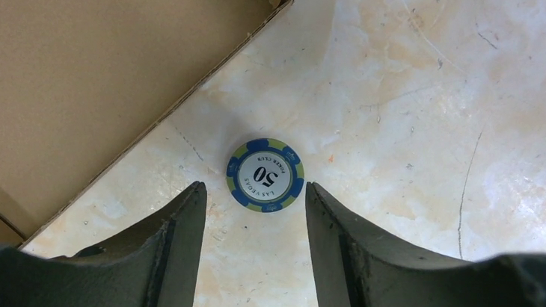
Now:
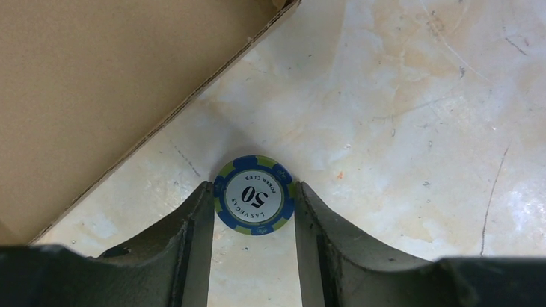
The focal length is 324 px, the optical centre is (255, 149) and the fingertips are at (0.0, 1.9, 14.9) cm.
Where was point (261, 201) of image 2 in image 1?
[272, 180]
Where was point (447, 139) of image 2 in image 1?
[427, 125]
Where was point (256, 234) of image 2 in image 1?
[265, 212]
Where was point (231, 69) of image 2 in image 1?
[232, 61]
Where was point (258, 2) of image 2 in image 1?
[256, 1]
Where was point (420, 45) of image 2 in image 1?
[402, 40]
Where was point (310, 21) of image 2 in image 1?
[303, 18]
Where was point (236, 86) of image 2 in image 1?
[236, 77]
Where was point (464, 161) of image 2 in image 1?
[442, 145]
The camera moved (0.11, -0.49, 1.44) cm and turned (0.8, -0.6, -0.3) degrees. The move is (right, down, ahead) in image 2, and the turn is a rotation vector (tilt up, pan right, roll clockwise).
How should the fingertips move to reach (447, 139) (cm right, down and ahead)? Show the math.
In image 1: (427, 125)
Lens distortion: small
Without the rotation = (427, 125) rotated by (-0.8, 0.6, 0.3) degrees = (431, 130)
Disparity in x = 431 − 447 = -16 px
Pixels from centre = 431 − 255 = 176 px
Depth = (focal length × move right − pixels from centre × move ahead) ÷ disparity = (324 × 0.11 − 176 × 1.44) ÷ (-16) = (35.64 − 253.44) ÷ (-16) = -217.8 ÷ (-16) = 13.6 cm
Right of the camera = (x − centre x) × depth ÷ focal length = (447 − 255) × 13.6 ÷ 324 = 8.1 cm
Down from the camera = (y − centre y) × depth ÷ focal length = (139 − 149) × 13.6 ÷ 324 = -0.4 cm
From the fingertips = (right, down, depth) − fingertips = (8.1, -0.4, 13.6) − (0.0, 1.9, 14.9) = (8.1, -2.3, -1.3) cm
Between the fingers? no
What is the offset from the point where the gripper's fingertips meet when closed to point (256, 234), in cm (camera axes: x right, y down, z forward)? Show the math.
In image 1: (265, 212)
Lens distortion: small
Without the rotation = (265, 212) rotated by (-0.8, 0.6, 0.3) degrees = (268, 217)
Disparity in y = 217 − 234 = -17 px
Pixels from centre = 217 − 149 = 68 px
Depth = (focal length × move down − pixels from centre × move ahead) ÷ disparity = (324 × (-0.49) − 68 × 1.44) ÷ (-17) = (-158.76 − 97.92) ÷ (-17) = -256.68 ÷ (-17) = 15.1 cm
Right of the camera = (x − centre x) × depth ÷ focal length = (256 − 255) × 15.1 ÷ 324 = 0.0 cm
Down from the camera = (y − centre y) × depth ÷ focal length = (234 − 149) × 15.1 ÷ 324 = 4.0 cm
From the fingertips = (right, down, depth) − fingertips = (0.0, 4.0, 15.1) − (0.0, 1.9, 14.9) = (0.0, 2.1, 0.2) cm
Between the fingers? maybe
